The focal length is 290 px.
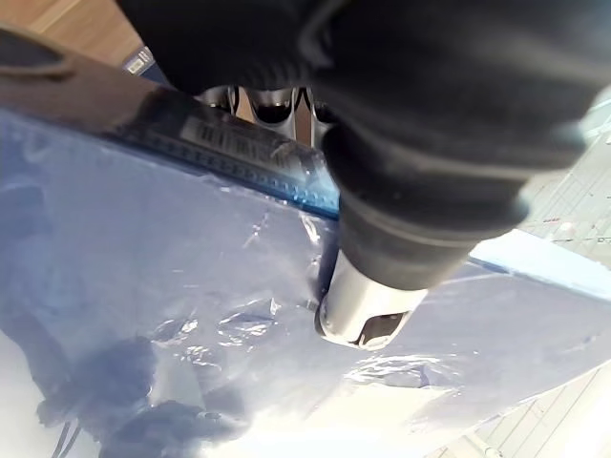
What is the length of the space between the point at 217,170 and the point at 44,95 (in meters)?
0.04

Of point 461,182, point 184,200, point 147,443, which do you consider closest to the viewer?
point 461,182

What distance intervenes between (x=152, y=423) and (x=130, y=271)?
115mm

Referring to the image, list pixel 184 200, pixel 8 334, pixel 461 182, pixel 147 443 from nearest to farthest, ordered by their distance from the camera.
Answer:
pixel 461 182 → pixel 184 200 → pixel 8 334 → pixel 147 443

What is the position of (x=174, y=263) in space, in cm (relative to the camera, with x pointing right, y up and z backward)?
(-4.3, -0.9, -9.0)

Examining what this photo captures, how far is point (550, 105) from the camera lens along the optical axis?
0.04m

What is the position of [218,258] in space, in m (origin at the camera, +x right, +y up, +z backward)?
(-0.030, -0.007, -0.090)

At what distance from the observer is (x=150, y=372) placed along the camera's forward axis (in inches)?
4.82

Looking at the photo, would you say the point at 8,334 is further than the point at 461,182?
Yes

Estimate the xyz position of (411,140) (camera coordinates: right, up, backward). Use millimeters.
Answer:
(16, 16, -49)

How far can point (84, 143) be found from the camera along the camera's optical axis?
6.5 centimetres

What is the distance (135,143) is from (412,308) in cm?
8.7

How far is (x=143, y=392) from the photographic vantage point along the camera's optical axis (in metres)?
0.13

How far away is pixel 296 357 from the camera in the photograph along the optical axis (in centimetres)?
12.7

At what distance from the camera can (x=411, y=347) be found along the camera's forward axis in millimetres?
133

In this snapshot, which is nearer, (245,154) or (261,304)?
(245,154)

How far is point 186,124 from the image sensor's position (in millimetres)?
80

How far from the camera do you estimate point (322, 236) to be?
0.08 meters

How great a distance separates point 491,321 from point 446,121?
109 millimetres

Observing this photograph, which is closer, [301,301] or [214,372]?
[301,301]

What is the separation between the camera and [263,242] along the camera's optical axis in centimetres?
8.7

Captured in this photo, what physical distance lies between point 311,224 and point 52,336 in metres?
0.10

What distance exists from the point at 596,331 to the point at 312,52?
182 millimetres
